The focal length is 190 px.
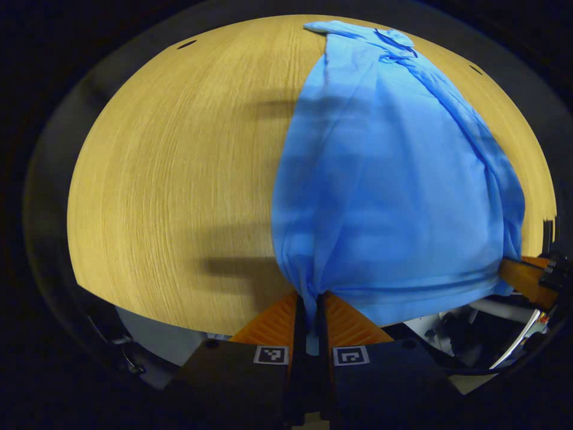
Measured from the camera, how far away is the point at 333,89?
163 millimetres

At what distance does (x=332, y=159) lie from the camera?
0.151 m

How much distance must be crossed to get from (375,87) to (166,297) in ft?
1.160

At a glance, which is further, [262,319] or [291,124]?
[291,124]

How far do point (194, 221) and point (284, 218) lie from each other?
8.2 centimetres

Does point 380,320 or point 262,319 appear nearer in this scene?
point 262,319

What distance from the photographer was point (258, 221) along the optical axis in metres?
0.155

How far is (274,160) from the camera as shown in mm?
160

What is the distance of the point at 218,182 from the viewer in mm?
160

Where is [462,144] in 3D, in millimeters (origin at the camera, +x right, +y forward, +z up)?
(214, 145, 104)

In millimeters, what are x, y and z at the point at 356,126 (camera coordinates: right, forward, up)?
(63, 154, 96)

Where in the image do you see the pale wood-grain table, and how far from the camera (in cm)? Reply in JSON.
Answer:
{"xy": [168, 179], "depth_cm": 16.3}

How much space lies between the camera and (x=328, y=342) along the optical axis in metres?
0.074

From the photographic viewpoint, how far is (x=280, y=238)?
0.486ft

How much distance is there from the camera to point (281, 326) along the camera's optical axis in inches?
3.71

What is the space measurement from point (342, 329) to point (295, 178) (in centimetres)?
13.0

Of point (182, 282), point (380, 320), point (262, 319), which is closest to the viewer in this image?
point (262, 319)

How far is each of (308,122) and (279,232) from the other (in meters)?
0.118
